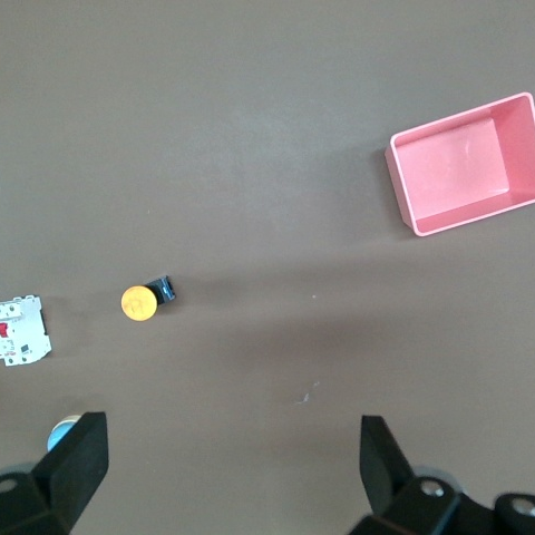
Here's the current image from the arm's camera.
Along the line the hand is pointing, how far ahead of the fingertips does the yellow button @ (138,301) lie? Approximately 0.308 m.
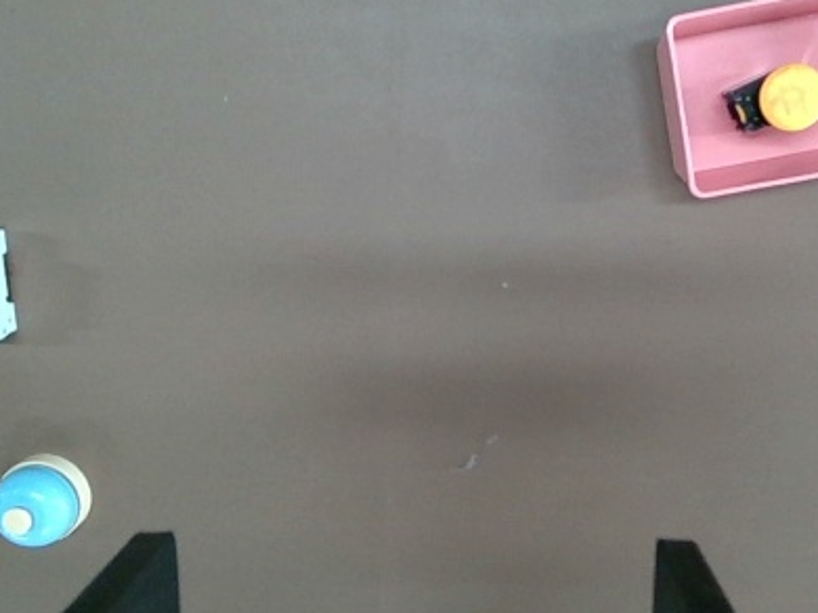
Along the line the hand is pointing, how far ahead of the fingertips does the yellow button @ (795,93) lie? Approximately 0.318 m.
